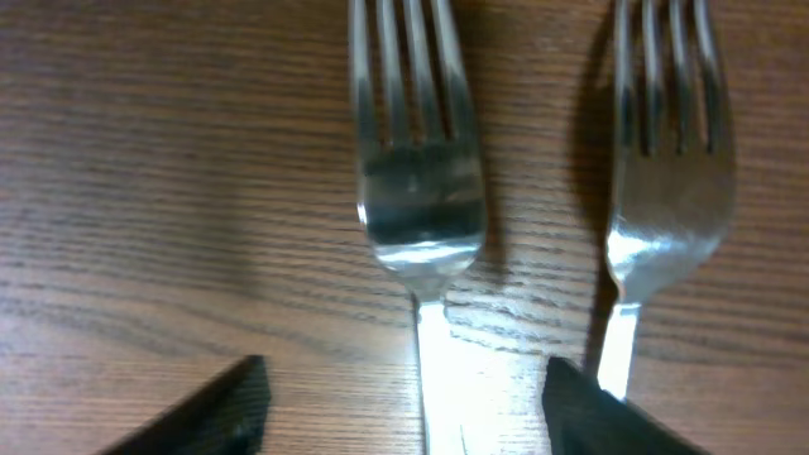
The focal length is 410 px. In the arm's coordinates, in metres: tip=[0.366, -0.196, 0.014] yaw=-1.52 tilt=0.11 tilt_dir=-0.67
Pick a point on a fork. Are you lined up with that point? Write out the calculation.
Fork: at (673, 175)
Spot straight below the gripper: (394, 315)
Error right in the picture ≈ 0.061 m
Error up in the picture ≈ 0.045 m
Picture right, in the arm's axes = (cos(yaw), sin(yaw)) = (cos(-1.52), sin(-1.52)) = (0.051, -0.999)
Picture up, in the arm's axes = (-sin(yaw), cos(yaw)) = (0.999, 0.051)
Move = error right * picture right + error up * picture up = 0.061 * (0.051, -0.999) + 0.045 * (0.999, 0.051) = (0.048, -0.059) m
Target = tip + move = (0.366, -0.196) + (0.048, -0.059) = (0.414, -0.255) m
Distance to move = sqrt(0.048^2 + (-0.059)^2) = 0.076 m
Lined up (within 0.02 m)? 0.076 >= 0.02, so no
